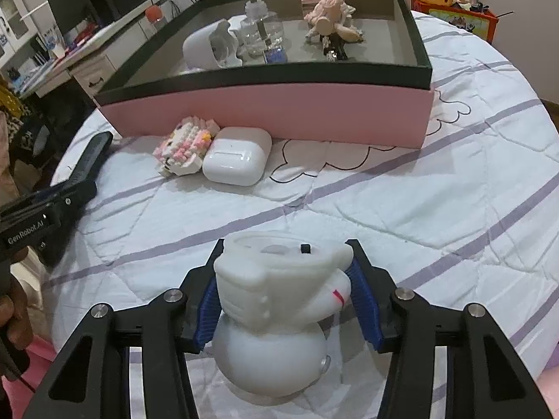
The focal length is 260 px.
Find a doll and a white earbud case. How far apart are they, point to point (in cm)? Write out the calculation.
Doll: at (329, 14), depth ~ 19.5 cm
White earbud case: at (237, 160), depth ~ 15.8 cm
Offset across the image ~ 15.2 cm
Depth offset = 19.5 - 15.8 = 3.7 cm
Total distance = sqrt(offset across the image**2 + depth offset**2) = sqrt(15.2**2 + 3.7**2) = 15.6 cm
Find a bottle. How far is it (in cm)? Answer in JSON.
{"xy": [260, 27], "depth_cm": 23.8}
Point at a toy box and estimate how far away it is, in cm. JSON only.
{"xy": [456, 6], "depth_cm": 61.5}
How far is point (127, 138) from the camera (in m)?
0.227
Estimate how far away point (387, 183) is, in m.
0.142
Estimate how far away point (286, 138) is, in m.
0.178
